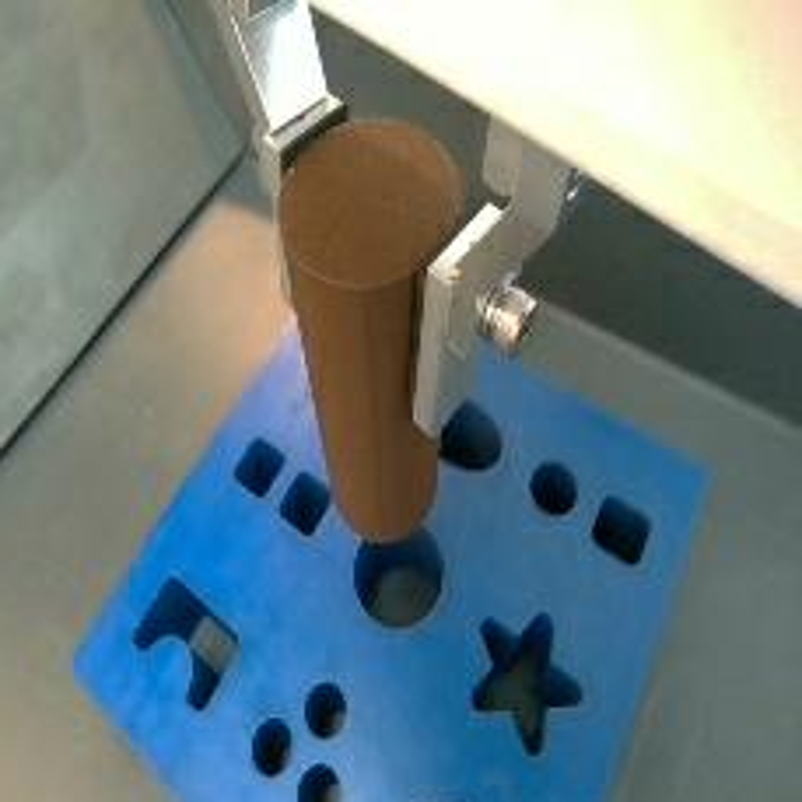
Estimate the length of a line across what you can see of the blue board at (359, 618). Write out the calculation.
Real size ≈ 24.0 cm
Edges: (140, 547), (633, 707)
Size in pixels = √((633 − 140)² + (707 − 547)²) = 518 px
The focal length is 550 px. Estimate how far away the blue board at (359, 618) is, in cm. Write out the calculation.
Depth = focal length × real size ÷ size in pixels = 550 × 24.0 ÷ 518 = 25.5 cm
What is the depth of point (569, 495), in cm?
27.7
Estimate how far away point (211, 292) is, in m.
0.423
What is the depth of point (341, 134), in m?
0.127
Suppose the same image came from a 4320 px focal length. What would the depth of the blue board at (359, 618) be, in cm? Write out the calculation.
Depth = focal length × real size ÷ size in pixels = 4320 × 24.0 ÷ 518 = 200.2 cm
